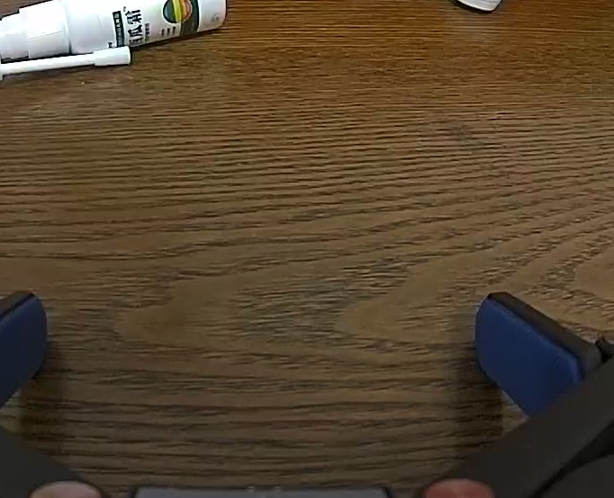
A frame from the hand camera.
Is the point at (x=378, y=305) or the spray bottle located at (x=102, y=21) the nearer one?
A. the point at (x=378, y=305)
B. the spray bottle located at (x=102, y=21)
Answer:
A
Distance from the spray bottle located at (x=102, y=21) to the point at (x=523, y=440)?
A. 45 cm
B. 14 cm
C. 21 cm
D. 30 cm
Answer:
C
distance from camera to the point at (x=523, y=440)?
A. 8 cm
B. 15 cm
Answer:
A
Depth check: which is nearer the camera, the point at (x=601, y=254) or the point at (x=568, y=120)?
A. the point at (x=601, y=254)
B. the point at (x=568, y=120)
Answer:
A
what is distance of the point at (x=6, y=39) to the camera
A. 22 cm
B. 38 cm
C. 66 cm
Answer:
A
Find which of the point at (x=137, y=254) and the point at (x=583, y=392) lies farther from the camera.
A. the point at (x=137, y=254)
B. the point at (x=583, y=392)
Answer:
A
